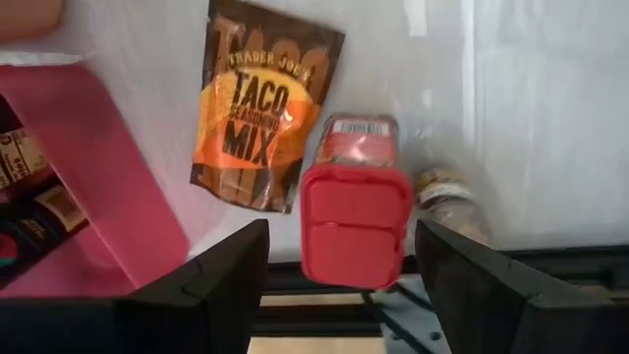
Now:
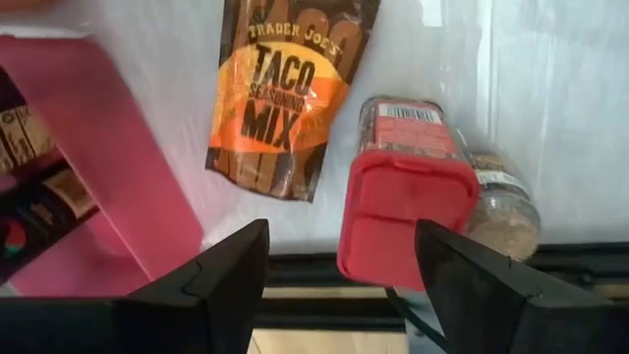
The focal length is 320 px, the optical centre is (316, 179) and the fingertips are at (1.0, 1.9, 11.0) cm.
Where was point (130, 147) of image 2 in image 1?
[119, 165]
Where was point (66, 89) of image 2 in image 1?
[60, 113]
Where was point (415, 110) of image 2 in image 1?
[367, 125]
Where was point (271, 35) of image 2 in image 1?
[249, 62]
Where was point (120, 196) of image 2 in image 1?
[109, 210]
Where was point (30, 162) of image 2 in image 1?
[24, 180]
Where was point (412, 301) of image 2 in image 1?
[386, 304]
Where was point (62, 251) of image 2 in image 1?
[52, 264]
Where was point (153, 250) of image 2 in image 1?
[141, 261]
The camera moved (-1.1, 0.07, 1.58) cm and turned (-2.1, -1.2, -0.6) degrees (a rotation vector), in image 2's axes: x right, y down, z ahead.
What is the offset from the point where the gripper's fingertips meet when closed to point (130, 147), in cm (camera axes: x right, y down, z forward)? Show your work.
Same point in image 1: (119, 165)
Lens distortion: small
With the camera's turn undone = (119, 165) rotated by (2.1, 1.2, 0.6) degrees = (128, 151)
Disparity in y = 151 - 147 = 4 px, too small to triangulate
Estimated depth ≈ 20.3 cm
Right of the camera ≈ -12.0 cm
Down from the camera ≈ -2.0 cm
From the fingertips = (right, down, depth) - fingertips = (-12.0, -2.0, 20.3) - (1.0, 1.9, 11.0) = (-13.0, -3.9, 9.3) cm
Between the fingers? no
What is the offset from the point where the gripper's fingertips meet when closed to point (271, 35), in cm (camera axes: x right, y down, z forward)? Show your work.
Same point in image 1: (249, 62)
Lens distortion: small
With the camera's turn undone = (249, 62) rotated by (2.1, 1.2, 0.6) degrees = (256, 48)
Disparity in x = 256 - 271 = -15 px
Pixels from centre = 256 - 316 = -60 px
Depth = (focal length · move right - pixels from centre · move ahead) / disparity = (320 · (-1.1) - (-60) · 1.58) / (-15) = (-352 - (-94.8)) / (-15) = -257.2 / (-15) = 17.1 cm
Right of the camera = (x - centre x) · depth / focal length = (271 - 316) · 17.1 / 320 = -2.4 cm
Down from the camera = (y - centre y) · depth / focal length = (35 - 179) · 17.1 / 320 = -7.7 cm
From the fingertips = (right, down, depth) - fingertips = (-2.4, -7.7, 17.1) - (1.0, 1.9, 11.0) = (-3.4, -9.6, 6.1) cm
Between the fingers? no
